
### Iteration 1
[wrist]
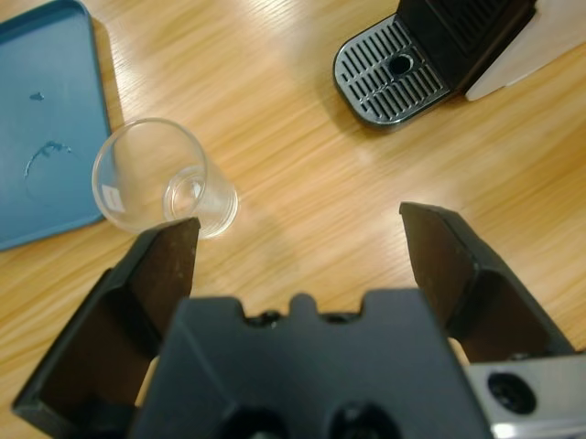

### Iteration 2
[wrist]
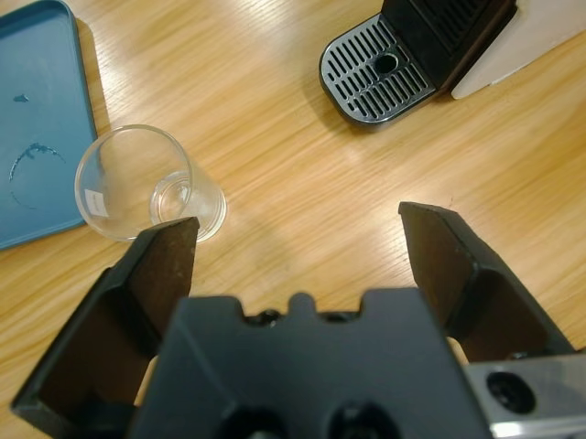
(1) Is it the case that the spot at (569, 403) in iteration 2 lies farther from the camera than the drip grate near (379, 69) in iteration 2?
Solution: No
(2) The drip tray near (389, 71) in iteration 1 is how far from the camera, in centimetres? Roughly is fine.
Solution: 22
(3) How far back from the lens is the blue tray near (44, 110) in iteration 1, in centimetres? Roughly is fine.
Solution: 26
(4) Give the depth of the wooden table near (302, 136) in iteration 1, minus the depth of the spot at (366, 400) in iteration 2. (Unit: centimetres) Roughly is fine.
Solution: 21
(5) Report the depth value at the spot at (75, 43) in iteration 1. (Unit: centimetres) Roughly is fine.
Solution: 26
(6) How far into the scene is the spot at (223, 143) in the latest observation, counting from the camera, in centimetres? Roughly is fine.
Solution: 25
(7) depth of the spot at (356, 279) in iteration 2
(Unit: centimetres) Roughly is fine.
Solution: 24
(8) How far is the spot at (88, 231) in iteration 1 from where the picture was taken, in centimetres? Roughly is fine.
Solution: 25
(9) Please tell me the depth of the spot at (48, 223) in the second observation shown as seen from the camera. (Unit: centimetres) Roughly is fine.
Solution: 24
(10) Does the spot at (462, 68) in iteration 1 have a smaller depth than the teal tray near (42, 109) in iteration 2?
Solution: Yes
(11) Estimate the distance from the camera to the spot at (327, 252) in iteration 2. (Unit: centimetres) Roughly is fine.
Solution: 24
